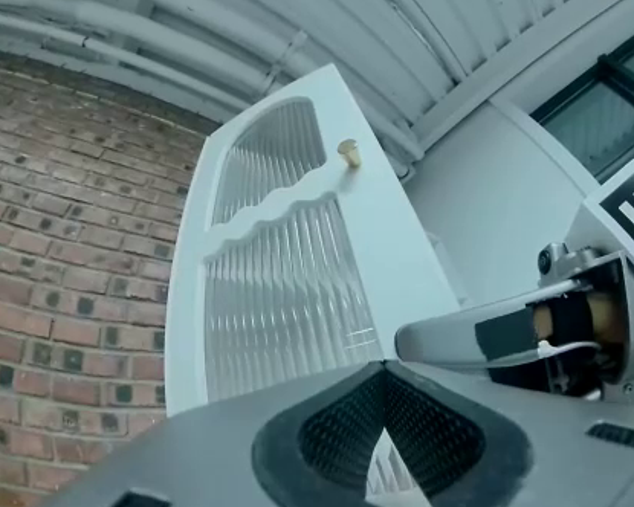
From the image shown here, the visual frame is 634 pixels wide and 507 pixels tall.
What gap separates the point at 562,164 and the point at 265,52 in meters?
1.44

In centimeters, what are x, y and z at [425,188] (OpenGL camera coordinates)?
(70.8, 44.3, -138.9)

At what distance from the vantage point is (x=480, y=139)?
1.09 m

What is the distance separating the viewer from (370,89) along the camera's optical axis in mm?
1217

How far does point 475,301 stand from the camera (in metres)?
0.99

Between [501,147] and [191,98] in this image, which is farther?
[501,147]

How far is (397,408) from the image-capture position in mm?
84

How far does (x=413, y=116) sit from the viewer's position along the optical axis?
1376 millimetres

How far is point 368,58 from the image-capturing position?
1.05 m

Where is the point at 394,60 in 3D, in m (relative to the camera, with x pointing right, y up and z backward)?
(0.389, 1.139, -1.059)

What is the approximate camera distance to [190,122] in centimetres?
87.8

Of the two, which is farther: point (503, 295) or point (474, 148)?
point (474, 148)

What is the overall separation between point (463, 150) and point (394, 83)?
0.61 metres

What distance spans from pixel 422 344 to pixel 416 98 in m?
1.69

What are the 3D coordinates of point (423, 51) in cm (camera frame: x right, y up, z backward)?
(55.6, 121.6, -99.9)

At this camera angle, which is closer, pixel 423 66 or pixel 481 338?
pixel 481 338

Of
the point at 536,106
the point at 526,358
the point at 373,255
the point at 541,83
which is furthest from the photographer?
the point at 536,106

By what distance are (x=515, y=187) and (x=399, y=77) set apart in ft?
3.15

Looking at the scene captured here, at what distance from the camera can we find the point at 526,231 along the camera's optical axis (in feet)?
2.71

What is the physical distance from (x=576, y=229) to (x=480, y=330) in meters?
0.08

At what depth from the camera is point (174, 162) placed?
0.74 m

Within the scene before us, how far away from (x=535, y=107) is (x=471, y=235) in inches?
43.21

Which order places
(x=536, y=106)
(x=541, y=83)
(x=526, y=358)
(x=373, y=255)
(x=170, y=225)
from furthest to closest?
(x=536, y=106), (x=541, y=83), (x=170, y=225), (x=373, y=255), (x=526, y=358)
